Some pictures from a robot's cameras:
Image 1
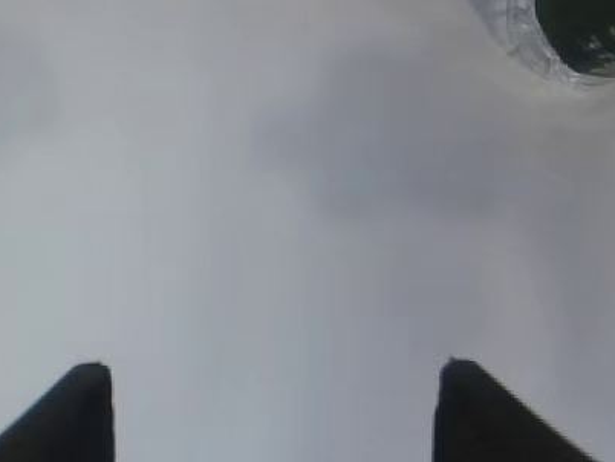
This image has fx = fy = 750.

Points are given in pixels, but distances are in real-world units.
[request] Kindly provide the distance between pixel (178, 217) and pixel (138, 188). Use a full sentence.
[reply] Pixel (138, 188) lies at a distance from pixel (178, 217) of about 18 mm.
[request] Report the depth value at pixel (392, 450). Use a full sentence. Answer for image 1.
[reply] Judging by eye, pixel (392, 450) is 291 mm from the camera.
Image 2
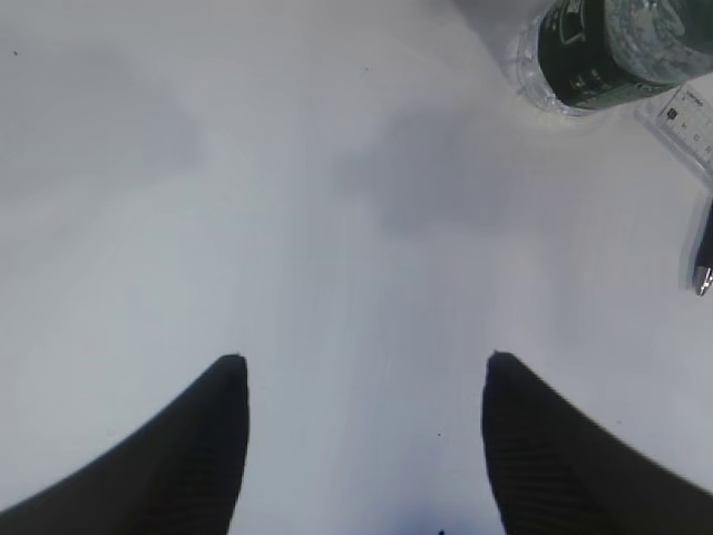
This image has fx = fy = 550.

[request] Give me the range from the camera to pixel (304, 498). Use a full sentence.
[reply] From the lens, pixel (304, 498) is about 279 mm away.
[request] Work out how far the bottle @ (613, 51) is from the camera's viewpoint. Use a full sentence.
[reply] The distance from the camera to the bottle @ (613, 51) is 213 mm.
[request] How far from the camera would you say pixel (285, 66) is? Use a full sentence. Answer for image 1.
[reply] The distance between the camera and pixel (285, 66) comes out to 278 mm.
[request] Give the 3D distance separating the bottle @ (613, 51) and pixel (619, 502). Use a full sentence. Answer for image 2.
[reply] Going straight from the bottle @ (613, 51) to pixel (619, 502) covers 192 mm.
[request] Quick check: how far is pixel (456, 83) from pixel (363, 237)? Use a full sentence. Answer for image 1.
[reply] Taking depth into account, pixel (456, 83) and pixel (363, 237) are 69 mm apart.
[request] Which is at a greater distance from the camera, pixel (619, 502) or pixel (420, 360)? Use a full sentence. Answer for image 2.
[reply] From the camera's viewpoint, the farther of pixel (619, 502) and pixel (420, 360) is pixel (420, 360).
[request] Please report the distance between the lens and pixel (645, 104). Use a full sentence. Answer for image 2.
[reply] Pixel (645, 104) appears at a camera distance of 298 mm.
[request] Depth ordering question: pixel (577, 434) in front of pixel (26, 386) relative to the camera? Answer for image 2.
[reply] Yes
